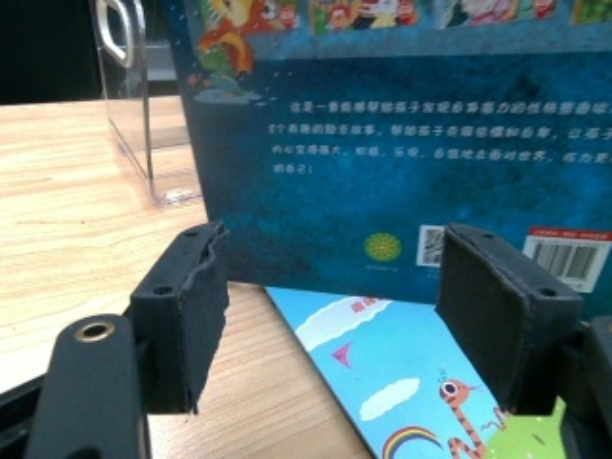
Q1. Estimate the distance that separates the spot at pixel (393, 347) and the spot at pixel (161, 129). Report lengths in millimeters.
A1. The distance of the spot at pixel (393, 347) from the spot at pixel (161, 129) is about 335 mm.

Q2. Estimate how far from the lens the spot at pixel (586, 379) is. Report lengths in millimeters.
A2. The camera is separated from the spot at pixel (586, 379) by 62 mm.

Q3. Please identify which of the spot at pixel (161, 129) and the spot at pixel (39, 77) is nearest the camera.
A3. Comparing the spot at pixel (161, 129) with the spot at pixel (39, 77), the nearer to the camera is the spot at pixel (161, 129).

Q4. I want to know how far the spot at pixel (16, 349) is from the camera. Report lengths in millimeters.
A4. The estimated depth of the spot at pixel (16, 349) from the camera is 203 mm.

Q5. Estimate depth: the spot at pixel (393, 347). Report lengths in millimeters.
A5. The camera is separated from the spot at pixel (393, 347) by 215 mm.

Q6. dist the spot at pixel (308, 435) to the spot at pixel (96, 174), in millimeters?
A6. The straight-line distance between the spot at pixel (308, 435) and the spot at pixel (96, 174) is 276 mm.

